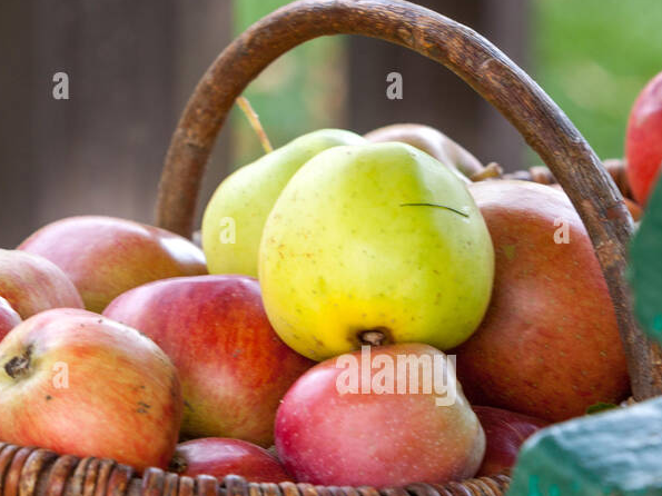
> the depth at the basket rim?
67.1 cm
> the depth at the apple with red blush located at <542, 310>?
82.2 cm
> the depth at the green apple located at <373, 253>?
77.8 cm
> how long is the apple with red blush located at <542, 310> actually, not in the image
8.9 cm
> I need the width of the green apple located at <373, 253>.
8.1 cm
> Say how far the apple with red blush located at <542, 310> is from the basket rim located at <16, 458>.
23.3 cm
